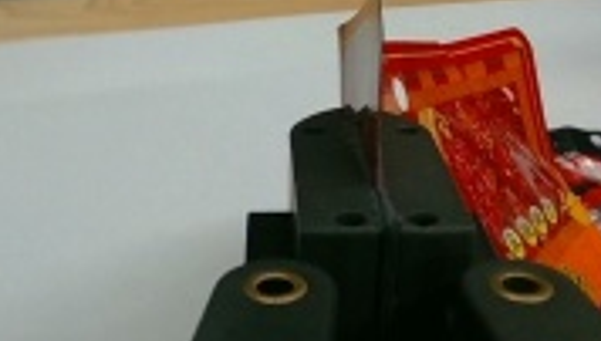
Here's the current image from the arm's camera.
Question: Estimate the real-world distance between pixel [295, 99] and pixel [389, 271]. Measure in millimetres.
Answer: about 299 mm

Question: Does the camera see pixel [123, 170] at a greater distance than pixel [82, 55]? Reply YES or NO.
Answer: NO

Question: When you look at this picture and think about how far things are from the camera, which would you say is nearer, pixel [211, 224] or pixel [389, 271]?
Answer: pixel [389, 271]

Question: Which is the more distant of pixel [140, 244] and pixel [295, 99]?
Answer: pixel [295, 99]

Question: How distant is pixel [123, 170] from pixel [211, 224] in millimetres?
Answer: about 48 mm

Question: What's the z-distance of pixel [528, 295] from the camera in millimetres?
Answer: about 78 mm

